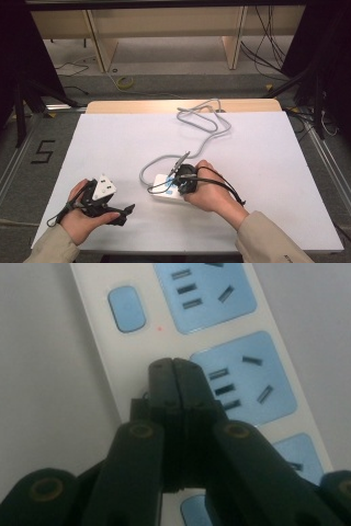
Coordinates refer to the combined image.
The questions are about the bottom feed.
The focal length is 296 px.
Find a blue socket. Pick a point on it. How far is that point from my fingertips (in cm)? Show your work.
Where the fingertips would meet: pixel (169, 380), depth ≈ 11.2 cm
Blue socket: pixel (243, 378), depth ≈ 11.3 cm
Forward = object depth - fingertip depth = 11.3 - 11.2 = 0.1 cm
Right of the fingertips ≈ 2.8 cm
Down from the fingertips ≈ -0.1 cm
Total distance = sqrt(forward^2 + right^2 + down^2) = sqrt(0.1^2 + 2.8^2 + (-0.1)^2) = 2.8 cm
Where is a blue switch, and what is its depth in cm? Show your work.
Location: (125, 308)
Opposite edges: (119, 288), (134, 330)
Size in pixels = sqrt((134 - 119)^2 + (330 - 288)^2) = 45 px
Real size ≈ 1.8 cm
Depth = focal length * real size / size in pixels = 296 * 1.8 / 45 = 11.8 cm
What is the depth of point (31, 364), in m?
0.139
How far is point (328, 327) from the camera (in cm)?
14.9
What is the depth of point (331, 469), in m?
0.111
